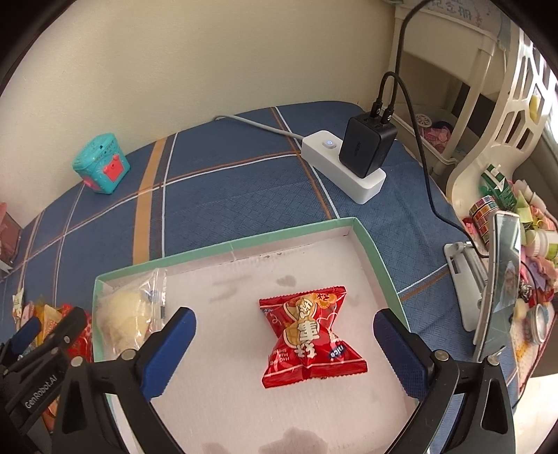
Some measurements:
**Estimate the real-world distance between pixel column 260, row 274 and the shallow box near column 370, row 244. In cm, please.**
Roughly 10.7 centimeters

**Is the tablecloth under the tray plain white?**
No, it's dark blue with stripes.

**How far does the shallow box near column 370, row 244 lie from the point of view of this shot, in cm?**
Roughly 18.6 centimeters

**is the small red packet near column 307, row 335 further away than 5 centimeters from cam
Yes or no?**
Yes

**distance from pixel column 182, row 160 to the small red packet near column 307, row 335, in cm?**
Roughly 30.0 centimeters

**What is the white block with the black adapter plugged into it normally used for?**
Supplying power to plugged-in devices.

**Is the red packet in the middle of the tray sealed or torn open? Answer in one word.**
Sealed

